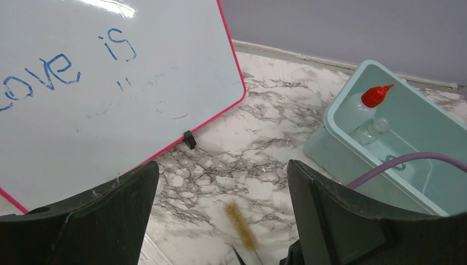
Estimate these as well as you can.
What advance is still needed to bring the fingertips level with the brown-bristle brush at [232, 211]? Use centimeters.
9.5 cm
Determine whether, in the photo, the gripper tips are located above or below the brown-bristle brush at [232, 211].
above
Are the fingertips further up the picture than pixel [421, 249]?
yes
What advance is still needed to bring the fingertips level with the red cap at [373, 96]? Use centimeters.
25.7 cm
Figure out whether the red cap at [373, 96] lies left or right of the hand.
right
